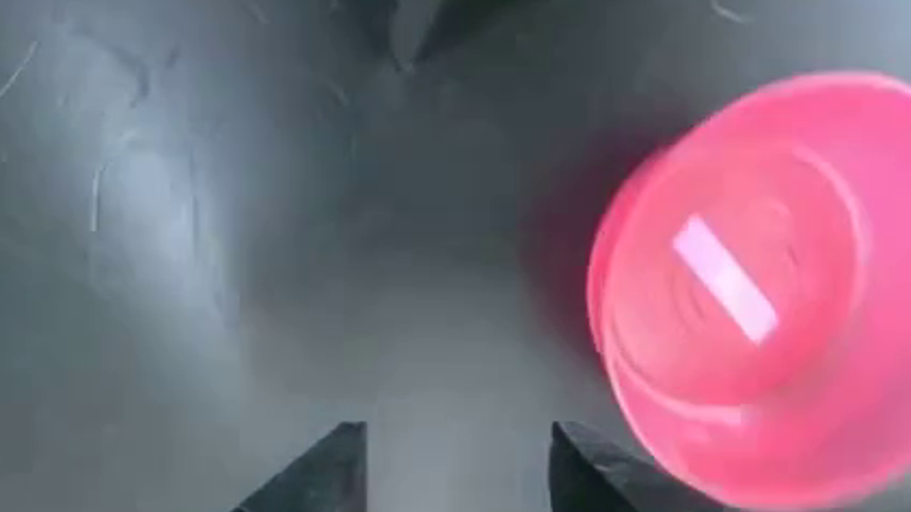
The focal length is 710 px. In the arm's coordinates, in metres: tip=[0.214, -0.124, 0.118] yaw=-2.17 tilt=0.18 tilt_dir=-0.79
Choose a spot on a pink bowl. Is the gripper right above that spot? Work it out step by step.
Pink bowl: at (808, 260)
Where the gripper would land: (430, 333)
Error right in the picture ≈ 0.130 m
Error up in the picture ≈ 0.024 m
Picture right, in the arm's axes = (cos(yaw), sin(yaw)) = (cos(-2.17), sin(-2.17)) = (-0.564, -0.826)
Picture up, in the arm's axes = (-sin(yaw), cos(yaw)) = (0.826, -0.564)
Move = error right · picture right + error up · picture up = 0.130 · (-0.564, -0.826) + 0.024 · (0.826, -0.564) = (-0.053, -0.121) m
Target = tip + move = (0.214, -0.124) + (-0.053, -0.121) = (0.161, -0.245) m
Length of the move = √((-0.053)² + (-0.121)²) = 0.132 m
Lined up (within 0.02 m)? 0.132 ≥ 0.02, so no
